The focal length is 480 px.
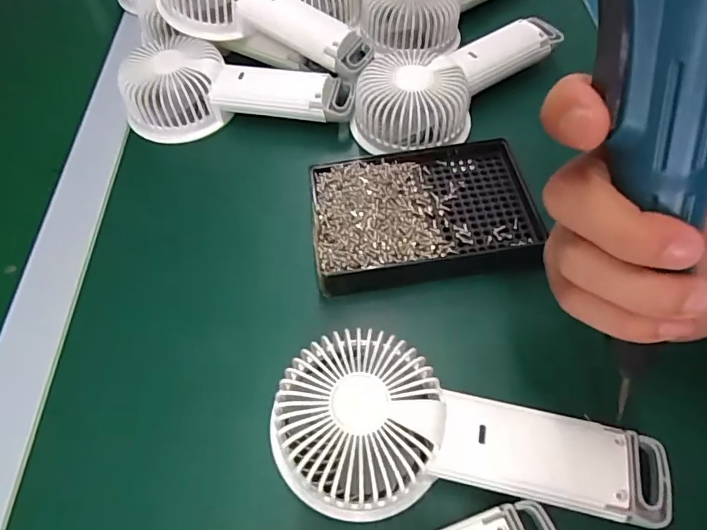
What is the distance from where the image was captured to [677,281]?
166 mm

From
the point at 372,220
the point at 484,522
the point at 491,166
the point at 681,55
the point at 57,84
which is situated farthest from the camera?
the point at 57,84

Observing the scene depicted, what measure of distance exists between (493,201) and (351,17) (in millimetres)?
222

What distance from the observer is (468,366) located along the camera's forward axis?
31.9cm

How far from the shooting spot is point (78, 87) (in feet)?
4.170

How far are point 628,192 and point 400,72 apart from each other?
0.218 meters

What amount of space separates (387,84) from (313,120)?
62 millimetres

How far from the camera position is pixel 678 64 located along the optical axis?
141mm

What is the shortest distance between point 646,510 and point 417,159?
0.760 feet

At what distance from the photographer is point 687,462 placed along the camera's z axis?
0.821ft

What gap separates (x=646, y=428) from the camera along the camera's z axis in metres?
0.266

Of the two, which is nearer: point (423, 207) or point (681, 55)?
point (681, 55)

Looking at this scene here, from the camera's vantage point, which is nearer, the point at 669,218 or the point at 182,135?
the point at 669,218

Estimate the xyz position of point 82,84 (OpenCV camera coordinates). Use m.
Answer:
(-0.717, -0.477, 1.276)

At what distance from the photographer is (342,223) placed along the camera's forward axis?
0.974ft

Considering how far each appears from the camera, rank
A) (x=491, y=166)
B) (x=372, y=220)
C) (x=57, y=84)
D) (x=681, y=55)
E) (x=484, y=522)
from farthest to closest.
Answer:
(x=57, y=84) → (x=491, y=166) → (x=372, y=220) → (x=484, y=522) → (x=681, y=55)

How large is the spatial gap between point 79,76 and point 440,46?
120.5cm

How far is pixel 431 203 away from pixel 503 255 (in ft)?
0.192

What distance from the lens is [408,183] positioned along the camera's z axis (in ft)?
1.053

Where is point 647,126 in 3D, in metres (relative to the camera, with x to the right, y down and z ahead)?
(0.094, -0.044, 0.153)

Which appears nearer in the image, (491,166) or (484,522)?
(484,522)

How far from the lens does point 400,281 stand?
0.960ft

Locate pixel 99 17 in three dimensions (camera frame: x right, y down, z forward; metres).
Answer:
(-0.619, -0.603, 1.176)
